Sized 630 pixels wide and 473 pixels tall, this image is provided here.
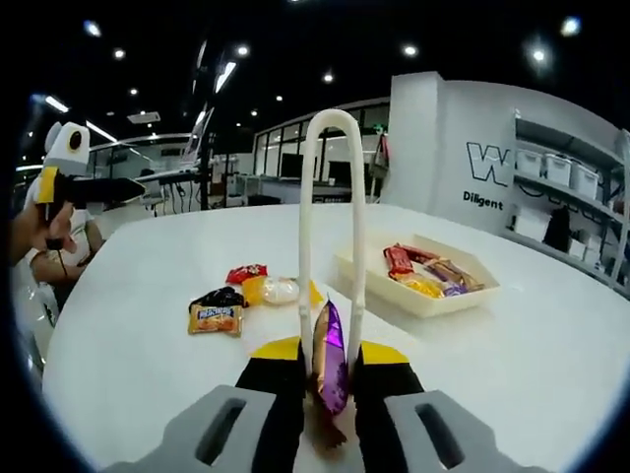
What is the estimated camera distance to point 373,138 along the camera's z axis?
3340 mm

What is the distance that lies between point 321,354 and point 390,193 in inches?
106.76

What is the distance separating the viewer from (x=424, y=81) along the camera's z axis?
1823 mm

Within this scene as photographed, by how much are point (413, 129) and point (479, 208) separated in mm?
1257

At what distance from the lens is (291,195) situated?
2.40m

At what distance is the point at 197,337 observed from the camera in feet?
0.40

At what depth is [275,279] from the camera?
187 millimetres

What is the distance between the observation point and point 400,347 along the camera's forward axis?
0.14 meters

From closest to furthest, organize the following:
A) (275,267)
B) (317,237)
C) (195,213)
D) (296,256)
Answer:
(275,267)
(296,256)
(317,237)
(195,213)

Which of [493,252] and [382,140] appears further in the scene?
[382,140]

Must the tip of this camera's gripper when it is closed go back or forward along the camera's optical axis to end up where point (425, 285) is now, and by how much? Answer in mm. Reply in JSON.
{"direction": "forward", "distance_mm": 49}

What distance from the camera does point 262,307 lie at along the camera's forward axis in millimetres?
171

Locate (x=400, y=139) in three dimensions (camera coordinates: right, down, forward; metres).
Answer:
(0.950, -1.391, 2.306)

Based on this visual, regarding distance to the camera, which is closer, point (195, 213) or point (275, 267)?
point (275, 267)

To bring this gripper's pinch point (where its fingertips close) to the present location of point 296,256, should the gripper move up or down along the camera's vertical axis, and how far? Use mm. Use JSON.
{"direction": "up", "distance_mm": 42}

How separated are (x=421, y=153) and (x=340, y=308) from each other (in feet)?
8.40

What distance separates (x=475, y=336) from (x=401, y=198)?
2.56 metres

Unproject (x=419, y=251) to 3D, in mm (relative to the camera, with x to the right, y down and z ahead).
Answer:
(144, 7, 299)

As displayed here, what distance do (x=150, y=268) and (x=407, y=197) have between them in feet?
8.57

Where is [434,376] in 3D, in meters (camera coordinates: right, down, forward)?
(0.074, 0.088, 0.107)

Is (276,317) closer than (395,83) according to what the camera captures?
Yes

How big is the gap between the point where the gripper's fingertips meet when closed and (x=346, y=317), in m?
0.04

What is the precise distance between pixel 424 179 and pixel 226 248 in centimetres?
245.3

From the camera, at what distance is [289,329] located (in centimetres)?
15.1

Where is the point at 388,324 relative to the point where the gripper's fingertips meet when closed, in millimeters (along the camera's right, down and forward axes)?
(42, 11, 37)

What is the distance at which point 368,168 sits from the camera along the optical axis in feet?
8.69

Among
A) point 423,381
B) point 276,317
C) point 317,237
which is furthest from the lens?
point 317,237
